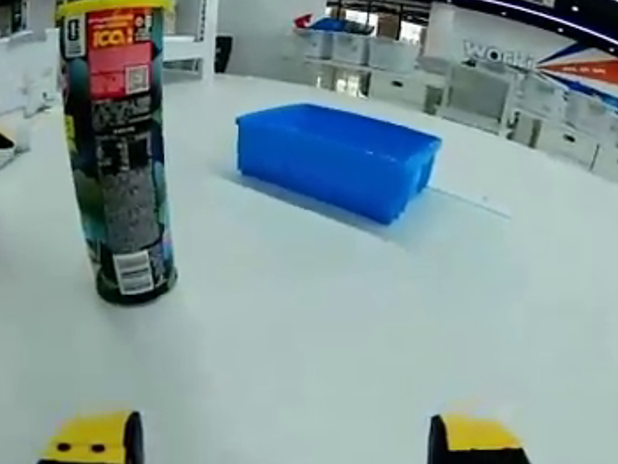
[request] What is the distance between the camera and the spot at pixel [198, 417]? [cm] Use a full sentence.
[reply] From the lens, the spot at pixel [198, 417] is about 18.2 cm away.
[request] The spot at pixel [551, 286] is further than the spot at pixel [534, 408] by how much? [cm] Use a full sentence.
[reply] The spot at pixel [551, 286] sits deeper in the scene than the spot at pixel [534, 408], by 12.9 cm.
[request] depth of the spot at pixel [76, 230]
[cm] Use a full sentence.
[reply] The distance from the camera to the spot at pixel [76, 230] comes out to 32.5 cm.
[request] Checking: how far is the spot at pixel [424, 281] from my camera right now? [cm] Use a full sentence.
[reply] The spot at pixel [424, 281] has a depth from the camera of 31.6 cm.
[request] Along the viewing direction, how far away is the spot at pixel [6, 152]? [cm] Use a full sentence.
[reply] Measured from the camera, the spot at pixel [6, 152] is 46.0 cm away.
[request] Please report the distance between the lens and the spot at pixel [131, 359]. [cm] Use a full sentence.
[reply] The estimated depth of the spot at pixel [131, 359] from the camera is 20.8 cm.
